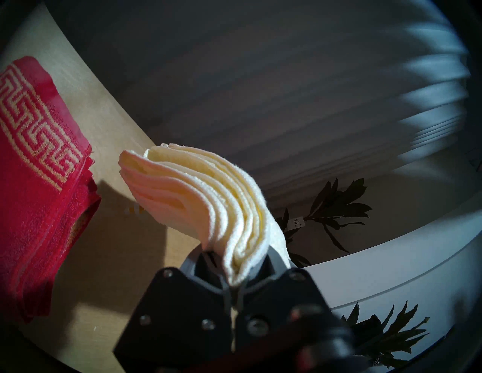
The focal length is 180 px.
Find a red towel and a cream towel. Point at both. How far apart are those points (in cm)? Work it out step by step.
Red towel: pixel (64, 196), depth ≈ 13.6 cm
Cream towel: pixel (196, 193), depth ≈ 10.7 cm
Difference in the image plane ≈ 12.7 cm
Depth difference = 13.6 − 10.7 = 2.9 cm
Total distance = √(difference in the image plane² + depth difference²) = √(12.7² + 2.9²) = 13.0 cm
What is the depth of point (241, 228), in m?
0.100
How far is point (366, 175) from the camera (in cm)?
143.7
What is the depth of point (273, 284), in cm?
7.3
